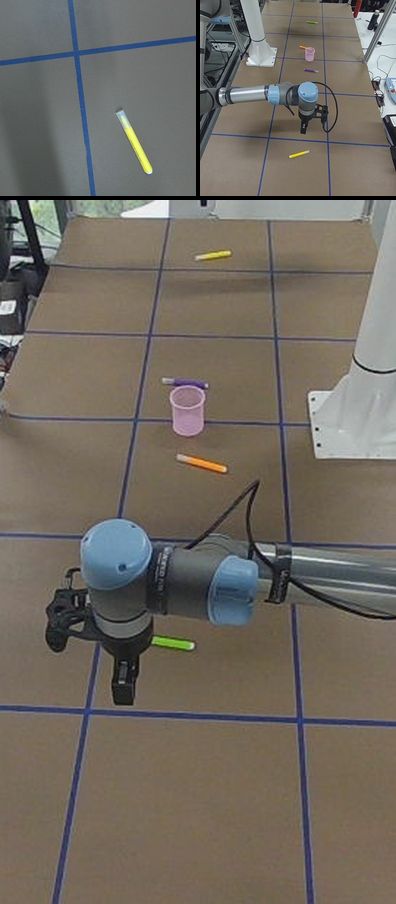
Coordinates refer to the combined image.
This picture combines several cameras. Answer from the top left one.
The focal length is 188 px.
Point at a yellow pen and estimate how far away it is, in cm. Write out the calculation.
Position in the image: (134, 141)
Opposite edges: (119, 110), (150, 174)
Span in pixels = sqrt((150 - 119)^2 + (174 - 110)^2) = 71 px
Actual span ≈ 13.7 cm
Depth = focal length * actual span / span in pixels = 188 * 13.7 / 71 = 36.3 cm
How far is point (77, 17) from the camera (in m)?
0.369
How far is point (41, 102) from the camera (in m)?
0.375
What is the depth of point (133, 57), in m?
0.369
